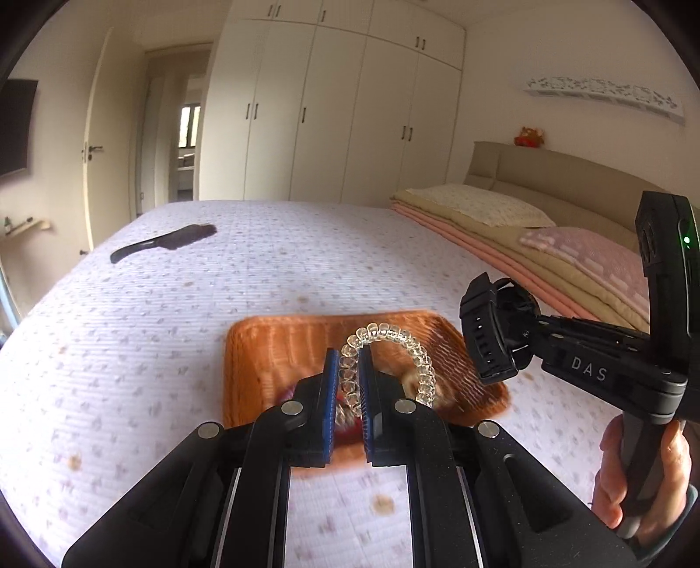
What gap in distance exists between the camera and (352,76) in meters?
1.60

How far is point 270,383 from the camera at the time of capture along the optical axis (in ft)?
0.93

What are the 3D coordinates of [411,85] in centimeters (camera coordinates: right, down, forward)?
(51.5, -170.3, 173.1)

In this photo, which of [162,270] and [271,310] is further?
[162,270]

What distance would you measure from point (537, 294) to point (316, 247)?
0.70m

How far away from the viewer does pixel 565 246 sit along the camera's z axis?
62.6 centimetres

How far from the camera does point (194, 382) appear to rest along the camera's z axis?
269 mm

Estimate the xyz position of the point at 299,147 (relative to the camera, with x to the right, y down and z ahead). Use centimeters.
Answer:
(-37.2, -105.7, 178.8)

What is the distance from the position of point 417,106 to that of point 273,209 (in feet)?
5.52

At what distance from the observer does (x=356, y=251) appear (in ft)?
2.47

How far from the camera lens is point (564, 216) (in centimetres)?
100.3

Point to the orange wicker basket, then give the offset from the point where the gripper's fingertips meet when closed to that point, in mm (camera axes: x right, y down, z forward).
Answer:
[263, 345], offset (-103, 33, 175)

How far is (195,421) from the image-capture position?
8.74 inches

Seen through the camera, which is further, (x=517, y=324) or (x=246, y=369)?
(x=246, y=369)

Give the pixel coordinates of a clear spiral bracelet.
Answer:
[411, 350]

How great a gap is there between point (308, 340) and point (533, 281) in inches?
29.96

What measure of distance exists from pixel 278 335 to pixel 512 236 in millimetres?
860

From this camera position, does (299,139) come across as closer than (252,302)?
No

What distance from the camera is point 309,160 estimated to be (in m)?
1.86
